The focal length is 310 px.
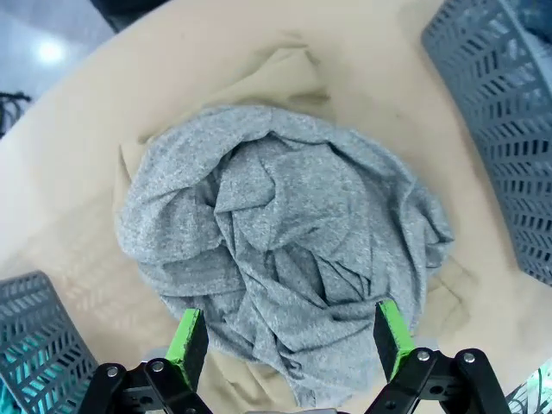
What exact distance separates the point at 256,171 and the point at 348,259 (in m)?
0.083

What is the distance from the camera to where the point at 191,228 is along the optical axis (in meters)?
0.187

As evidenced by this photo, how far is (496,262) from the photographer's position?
0.260 metres

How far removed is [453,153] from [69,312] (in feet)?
1.376

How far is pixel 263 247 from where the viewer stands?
0.628 feet

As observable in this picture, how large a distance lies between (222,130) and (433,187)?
189mm

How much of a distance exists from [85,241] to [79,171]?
0.069m

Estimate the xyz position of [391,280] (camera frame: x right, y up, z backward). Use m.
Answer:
(0.081, -0.051, -0.208)

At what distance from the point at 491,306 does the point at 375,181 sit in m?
0.203

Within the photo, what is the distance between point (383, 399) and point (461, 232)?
235mm

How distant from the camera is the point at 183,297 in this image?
0.664 ft

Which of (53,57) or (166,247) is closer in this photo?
(166,247)

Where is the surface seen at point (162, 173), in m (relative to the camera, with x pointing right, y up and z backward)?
(-0.069, 0.022, -0.180)

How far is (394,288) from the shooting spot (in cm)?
20.9

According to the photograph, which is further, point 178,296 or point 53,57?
point 53,57

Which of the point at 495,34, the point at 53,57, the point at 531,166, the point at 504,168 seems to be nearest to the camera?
the point at 495,34

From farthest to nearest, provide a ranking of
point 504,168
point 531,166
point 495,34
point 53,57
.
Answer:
point 53,57
point 504,168
point 531,166
point 495,34

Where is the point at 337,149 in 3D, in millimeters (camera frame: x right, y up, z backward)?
(40, 39, -199)

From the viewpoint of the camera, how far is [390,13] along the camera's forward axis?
241 mm

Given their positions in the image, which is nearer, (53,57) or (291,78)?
(291,78)

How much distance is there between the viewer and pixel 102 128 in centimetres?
25.5

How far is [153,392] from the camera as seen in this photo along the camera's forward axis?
0.085 meters

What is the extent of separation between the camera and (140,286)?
0.882 feet
